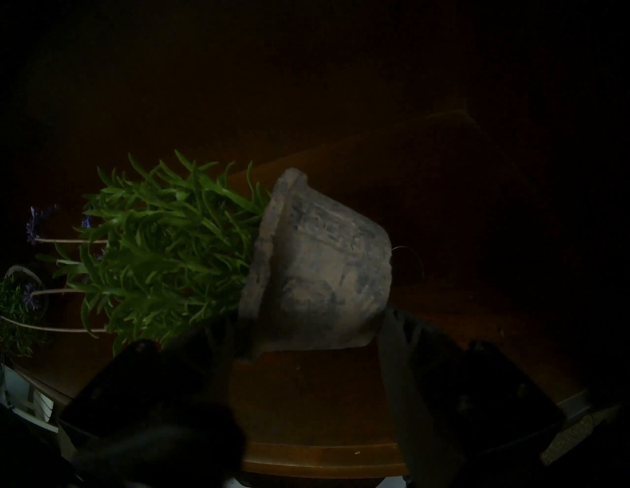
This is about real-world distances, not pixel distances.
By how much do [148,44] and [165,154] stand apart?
0.13 meters

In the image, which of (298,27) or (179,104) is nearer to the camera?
(298,27)

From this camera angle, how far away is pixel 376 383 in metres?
0.12

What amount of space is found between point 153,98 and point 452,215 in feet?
1.03

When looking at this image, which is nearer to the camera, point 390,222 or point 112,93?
point 390,222

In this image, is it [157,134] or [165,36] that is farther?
[157,134]

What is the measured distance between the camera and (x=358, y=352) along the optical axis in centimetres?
13.7

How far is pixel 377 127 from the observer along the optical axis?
26.3cm

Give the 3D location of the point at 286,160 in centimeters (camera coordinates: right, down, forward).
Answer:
(-3.0, -9.8, 28.6)

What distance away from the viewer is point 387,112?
9.84 inches

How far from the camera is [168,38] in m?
0.18

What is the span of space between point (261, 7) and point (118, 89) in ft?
0.58

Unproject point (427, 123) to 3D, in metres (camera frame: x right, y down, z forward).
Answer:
(0.126, -0.128, 0.243)

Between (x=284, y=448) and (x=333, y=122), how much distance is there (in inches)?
11.45

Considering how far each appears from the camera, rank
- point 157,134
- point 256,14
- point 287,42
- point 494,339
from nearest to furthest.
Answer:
point 494,339, point 256,14, point 287,42, point 157,134

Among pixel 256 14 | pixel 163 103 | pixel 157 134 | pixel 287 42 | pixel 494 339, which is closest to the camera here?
pixel 494 339

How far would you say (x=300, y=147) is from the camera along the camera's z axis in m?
0.28

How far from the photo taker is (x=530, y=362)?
101mm

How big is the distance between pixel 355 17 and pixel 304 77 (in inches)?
2.85

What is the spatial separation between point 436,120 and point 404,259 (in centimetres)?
18.0

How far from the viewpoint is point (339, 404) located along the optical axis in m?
0.12

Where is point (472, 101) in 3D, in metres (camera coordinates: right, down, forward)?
(0.164, -0.143, 0.213)

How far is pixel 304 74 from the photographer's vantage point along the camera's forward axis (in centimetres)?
22.2
